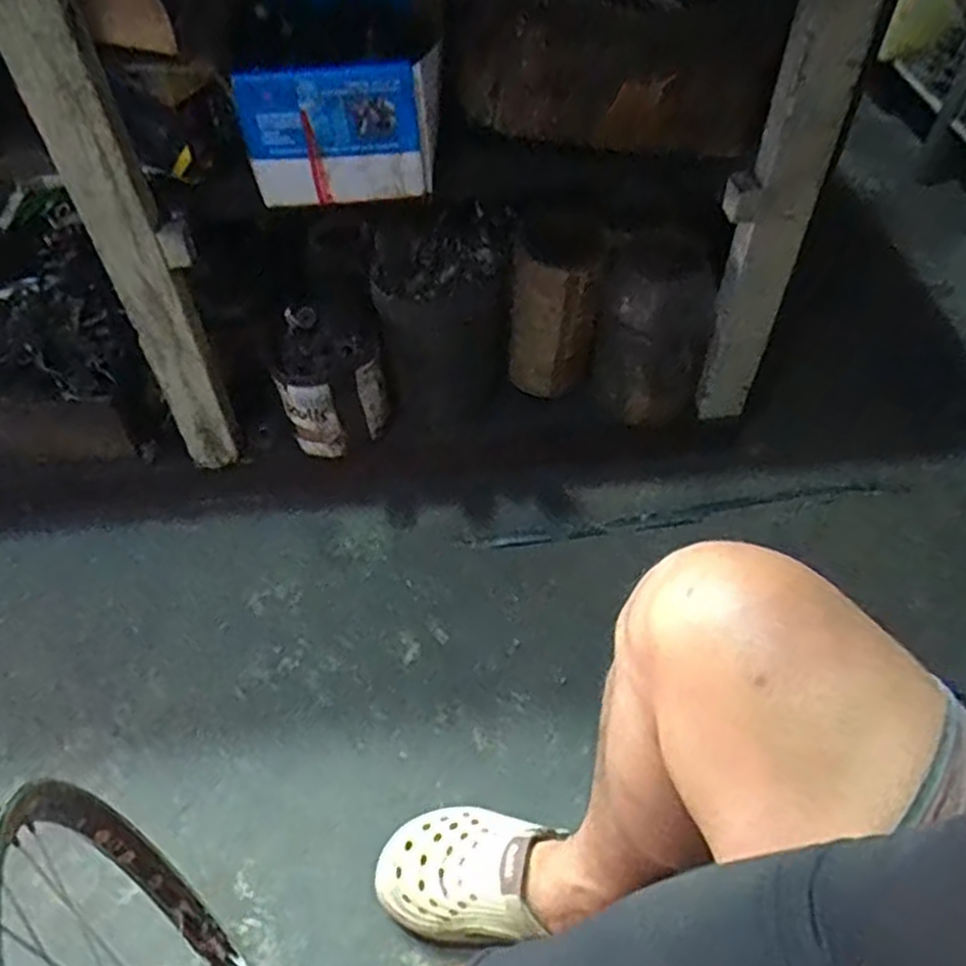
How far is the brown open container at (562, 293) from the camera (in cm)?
106.6
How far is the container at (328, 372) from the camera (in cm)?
103.1
